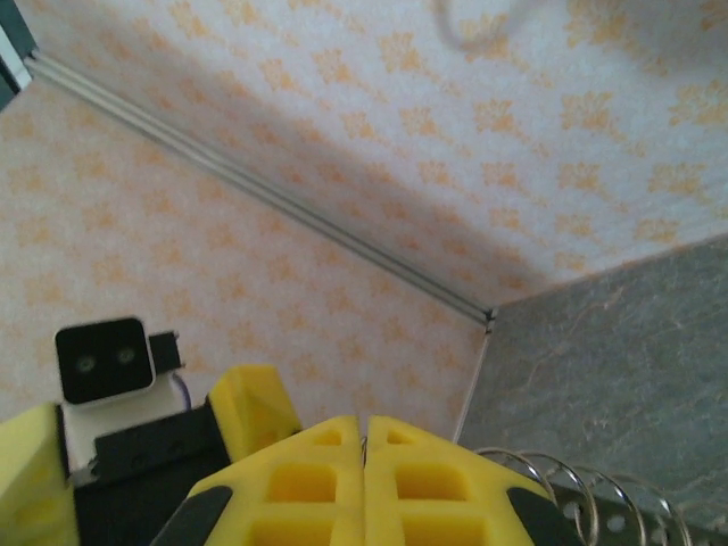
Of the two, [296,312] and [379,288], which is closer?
[296,312]

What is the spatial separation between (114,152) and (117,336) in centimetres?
67.2

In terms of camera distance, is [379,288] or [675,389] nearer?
[675,389]

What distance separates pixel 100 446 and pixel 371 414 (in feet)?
2.164

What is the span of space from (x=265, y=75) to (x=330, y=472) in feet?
1.977

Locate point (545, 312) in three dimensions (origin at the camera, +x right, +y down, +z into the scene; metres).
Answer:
(0.287, 0.070, 0.719)

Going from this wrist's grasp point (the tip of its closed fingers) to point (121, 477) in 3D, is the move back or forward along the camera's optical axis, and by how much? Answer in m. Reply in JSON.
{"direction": "forward", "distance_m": 0.097}

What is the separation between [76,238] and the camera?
0.725m

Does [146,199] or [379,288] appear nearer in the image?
[146,199]

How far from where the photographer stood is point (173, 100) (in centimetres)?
72.3

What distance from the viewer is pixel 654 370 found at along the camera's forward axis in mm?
484

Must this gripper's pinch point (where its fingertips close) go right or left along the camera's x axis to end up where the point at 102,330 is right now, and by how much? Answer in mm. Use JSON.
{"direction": "left", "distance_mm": 139}

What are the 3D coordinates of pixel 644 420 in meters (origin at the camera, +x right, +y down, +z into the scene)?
(0.292, 0.160, 0.466)

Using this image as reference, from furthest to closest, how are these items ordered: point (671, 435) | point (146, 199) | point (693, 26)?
1. point (146, 199)
2. point (671, 435)
3. point (693, 26)

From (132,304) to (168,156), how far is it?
0.904 feet

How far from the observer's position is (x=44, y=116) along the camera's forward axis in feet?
2.468

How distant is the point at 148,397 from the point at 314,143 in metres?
0.512

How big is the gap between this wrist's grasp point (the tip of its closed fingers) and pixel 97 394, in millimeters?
185

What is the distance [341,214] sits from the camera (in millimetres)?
834

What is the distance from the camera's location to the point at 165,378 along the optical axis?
9.57 inches

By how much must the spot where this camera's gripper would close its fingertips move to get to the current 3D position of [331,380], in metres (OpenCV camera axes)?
(-0.068, 0.167, 0.715)

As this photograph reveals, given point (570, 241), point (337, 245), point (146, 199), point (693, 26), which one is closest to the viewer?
point (693, 26)

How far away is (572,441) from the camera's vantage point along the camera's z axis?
53.6cm

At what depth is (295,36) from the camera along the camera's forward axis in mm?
506

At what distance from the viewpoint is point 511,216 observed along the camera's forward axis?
2.080 feet

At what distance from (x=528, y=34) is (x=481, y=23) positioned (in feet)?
0.142

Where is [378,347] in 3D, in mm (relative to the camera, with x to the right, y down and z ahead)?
(18, 150, 853)
